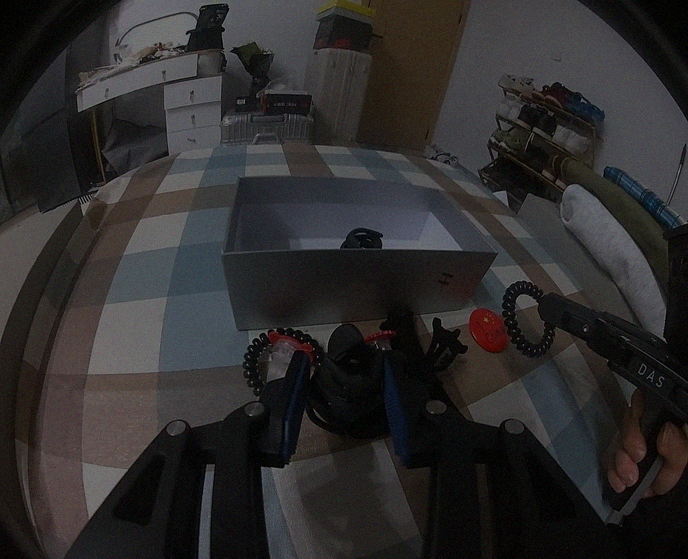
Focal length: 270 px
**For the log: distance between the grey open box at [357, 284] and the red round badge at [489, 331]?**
0.125 meters

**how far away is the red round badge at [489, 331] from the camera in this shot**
0.196 meters

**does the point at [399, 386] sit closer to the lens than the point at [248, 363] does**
Yep

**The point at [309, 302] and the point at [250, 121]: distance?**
1.288 meters

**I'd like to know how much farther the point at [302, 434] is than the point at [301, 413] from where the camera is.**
0.039 meters

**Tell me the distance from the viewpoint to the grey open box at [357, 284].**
0.158 meters

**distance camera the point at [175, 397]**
0.125 meters

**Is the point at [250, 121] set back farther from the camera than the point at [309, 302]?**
Yep

